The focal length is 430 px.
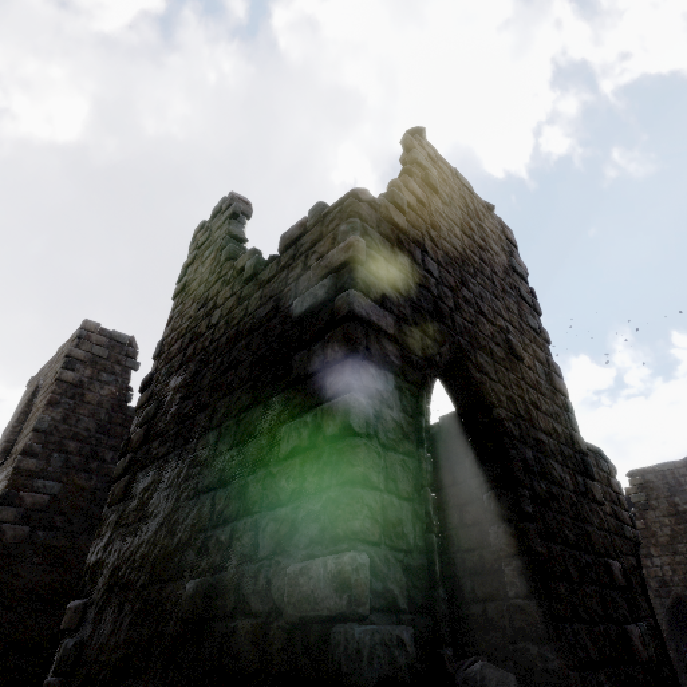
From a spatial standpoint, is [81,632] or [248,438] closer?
[248,438]

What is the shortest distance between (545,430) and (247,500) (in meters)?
4.88

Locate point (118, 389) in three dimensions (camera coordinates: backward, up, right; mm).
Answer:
(-15649, -1518, -7780)

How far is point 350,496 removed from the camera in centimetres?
348

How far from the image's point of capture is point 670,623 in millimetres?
19406

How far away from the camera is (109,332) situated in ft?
53.1

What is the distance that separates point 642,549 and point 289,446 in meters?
24.6

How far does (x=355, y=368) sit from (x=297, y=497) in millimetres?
1249

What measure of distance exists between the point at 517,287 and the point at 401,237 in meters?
4.46

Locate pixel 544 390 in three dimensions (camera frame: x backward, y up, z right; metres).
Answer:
(-7.65, -0.84, 3.68)

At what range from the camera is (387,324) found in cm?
476

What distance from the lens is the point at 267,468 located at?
448cm

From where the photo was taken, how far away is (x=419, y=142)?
8.40 metres

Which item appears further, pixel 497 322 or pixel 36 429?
pixel 36 429

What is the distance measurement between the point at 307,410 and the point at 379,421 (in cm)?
77

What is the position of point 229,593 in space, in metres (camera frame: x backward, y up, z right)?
(-4.09, -2.24, -1.01)

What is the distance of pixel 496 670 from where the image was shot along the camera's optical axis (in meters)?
4.38

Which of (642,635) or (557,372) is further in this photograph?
(557,372)

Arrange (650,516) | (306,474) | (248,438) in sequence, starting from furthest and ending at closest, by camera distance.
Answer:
(650,516) > (248,438) > (306,474)

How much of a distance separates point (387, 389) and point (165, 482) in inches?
146

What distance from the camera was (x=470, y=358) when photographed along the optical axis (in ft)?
19.2

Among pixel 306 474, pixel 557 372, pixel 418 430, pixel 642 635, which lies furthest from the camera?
pixel 557 372

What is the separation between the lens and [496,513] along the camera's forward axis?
5.26 m
